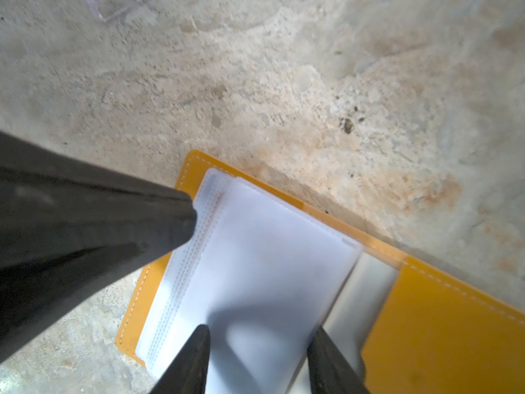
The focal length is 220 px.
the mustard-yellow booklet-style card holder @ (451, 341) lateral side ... right
